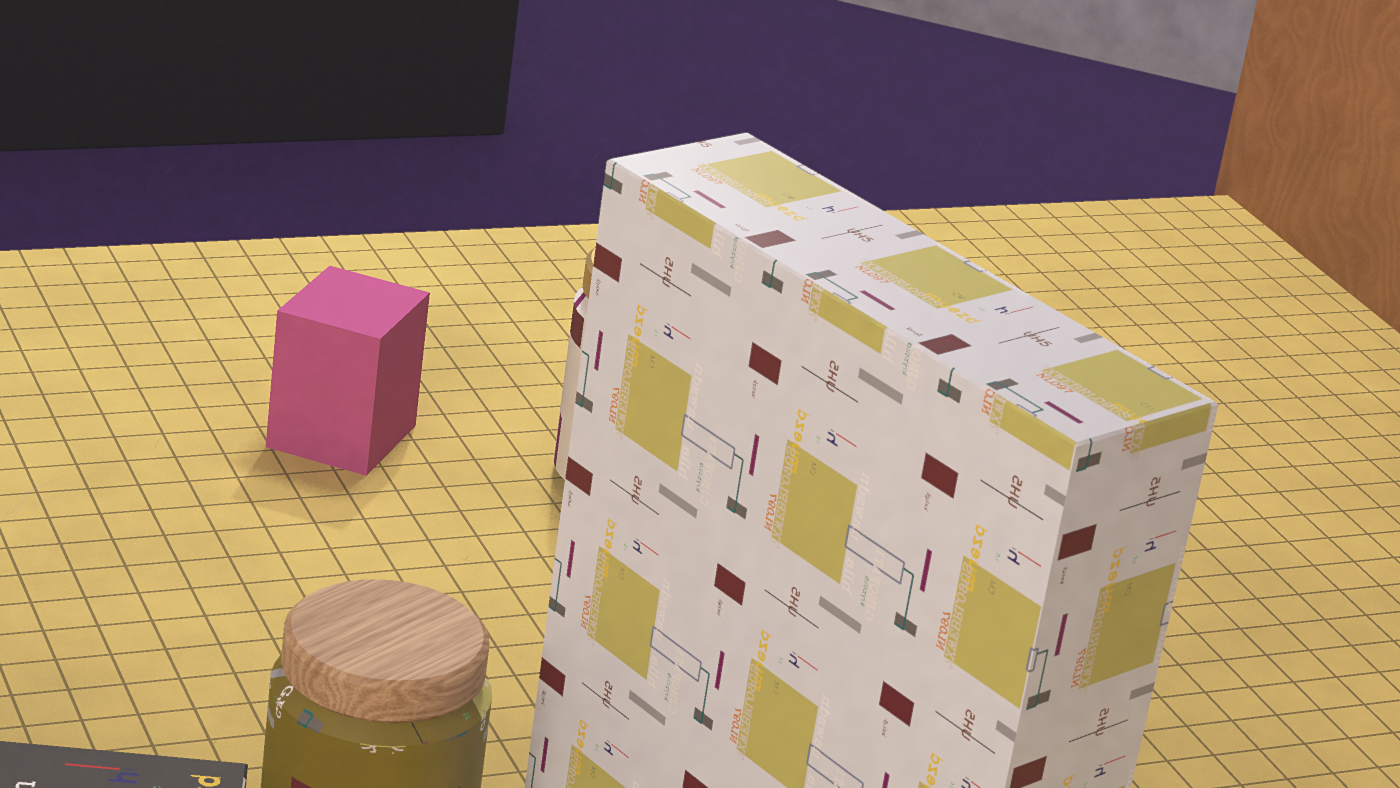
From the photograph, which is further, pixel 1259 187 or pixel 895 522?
pixel 1259 187

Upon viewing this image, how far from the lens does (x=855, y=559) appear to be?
89.1cm

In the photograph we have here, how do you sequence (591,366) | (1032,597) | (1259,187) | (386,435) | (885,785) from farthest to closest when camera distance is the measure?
(1259,187) → (386,435) → (591,366) → (885,785) → (1032,597)

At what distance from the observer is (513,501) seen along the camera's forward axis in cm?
133.5

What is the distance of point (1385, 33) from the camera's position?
160.0 centimetres

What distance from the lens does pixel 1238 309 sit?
1605 millimetres

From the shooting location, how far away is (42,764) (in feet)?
3.375

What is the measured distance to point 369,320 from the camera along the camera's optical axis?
4.342ft

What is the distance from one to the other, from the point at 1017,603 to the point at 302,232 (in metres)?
2.886

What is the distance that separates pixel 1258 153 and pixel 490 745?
69.4 cm

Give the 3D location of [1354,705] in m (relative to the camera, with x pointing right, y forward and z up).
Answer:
(0.254, 1.279, -0.121)

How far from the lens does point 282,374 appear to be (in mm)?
1331

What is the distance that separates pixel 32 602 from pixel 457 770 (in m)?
0.290

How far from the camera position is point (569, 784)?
1017 millimetres

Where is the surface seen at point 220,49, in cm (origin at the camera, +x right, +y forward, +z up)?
(-55.3, 380.2, 39.8)

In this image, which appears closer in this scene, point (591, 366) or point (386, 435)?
point (591, 366)

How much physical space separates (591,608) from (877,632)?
0.420ft

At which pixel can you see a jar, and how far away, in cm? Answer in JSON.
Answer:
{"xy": [378, 691], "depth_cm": 96.4}
